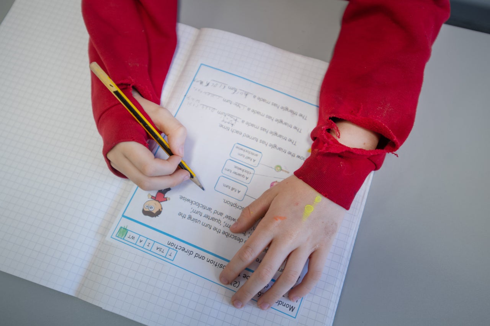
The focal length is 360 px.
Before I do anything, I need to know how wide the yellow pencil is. 0.6 cm.
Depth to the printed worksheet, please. 34.0 cm.
